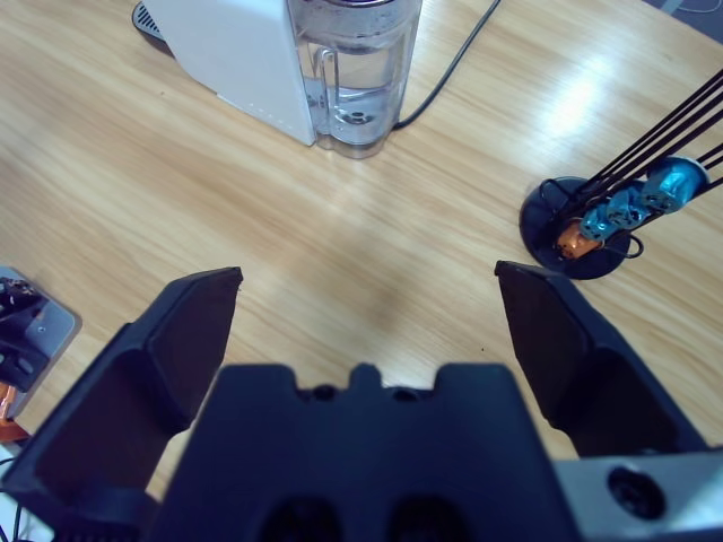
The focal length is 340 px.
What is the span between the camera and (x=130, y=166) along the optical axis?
354 mm

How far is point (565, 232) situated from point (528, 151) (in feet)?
0.370

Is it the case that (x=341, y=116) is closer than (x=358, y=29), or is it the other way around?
(x=358, y=29)

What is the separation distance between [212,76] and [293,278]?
0.738 ft

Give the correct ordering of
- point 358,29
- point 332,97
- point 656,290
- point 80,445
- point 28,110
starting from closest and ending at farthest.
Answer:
1. point 80,445
2. point 358,29
3. point 332,97
4. point 656,290
5. point 28,110

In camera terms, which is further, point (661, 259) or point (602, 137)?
point (602, 137)

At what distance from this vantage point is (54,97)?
14.62 inches

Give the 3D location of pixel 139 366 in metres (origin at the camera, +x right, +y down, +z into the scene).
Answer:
(-0.052, 0.018, 0.076)

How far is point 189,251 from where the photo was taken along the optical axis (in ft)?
1.100

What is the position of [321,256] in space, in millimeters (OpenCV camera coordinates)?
(-49, -29, 336)

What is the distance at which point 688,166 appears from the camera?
20.2cm

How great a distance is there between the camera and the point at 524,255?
13.42 inches

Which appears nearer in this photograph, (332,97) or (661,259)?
(332,97)

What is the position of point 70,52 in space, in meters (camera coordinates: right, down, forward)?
(-0.361, -0.281, 0.385)

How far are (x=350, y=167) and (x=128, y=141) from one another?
243 mm

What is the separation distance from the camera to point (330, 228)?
1.126 ft

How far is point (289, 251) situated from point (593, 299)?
306 millimetres

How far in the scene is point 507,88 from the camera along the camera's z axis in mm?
383

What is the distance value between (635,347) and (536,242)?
138 mm

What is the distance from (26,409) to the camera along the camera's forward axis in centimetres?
29.8

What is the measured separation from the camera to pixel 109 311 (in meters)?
0.321

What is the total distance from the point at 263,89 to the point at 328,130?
6.7 cm

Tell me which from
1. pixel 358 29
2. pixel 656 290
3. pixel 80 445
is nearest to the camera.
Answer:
pixel 80 445
